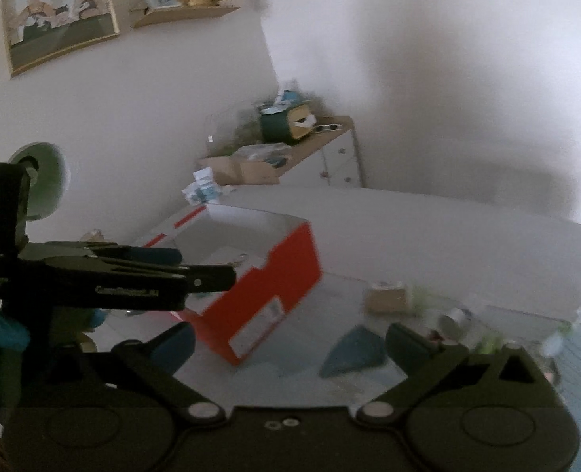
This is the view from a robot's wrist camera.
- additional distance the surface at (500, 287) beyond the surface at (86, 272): 22.7 centimetres.
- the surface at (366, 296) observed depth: 37.3 centimetres.
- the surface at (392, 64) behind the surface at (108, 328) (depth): 51.1 centimetres.
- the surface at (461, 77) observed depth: 87.9 centimetres.
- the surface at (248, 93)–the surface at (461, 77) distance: 89.5 centimetres.
